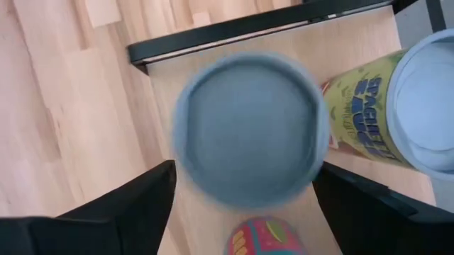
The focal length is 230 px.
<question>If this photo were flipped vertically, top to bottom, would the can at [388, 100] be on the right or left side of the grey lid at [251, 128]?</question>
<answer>right</answer>
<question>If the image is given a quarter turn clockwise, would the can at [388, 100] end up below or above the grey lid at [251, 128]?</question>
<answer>below</answer>
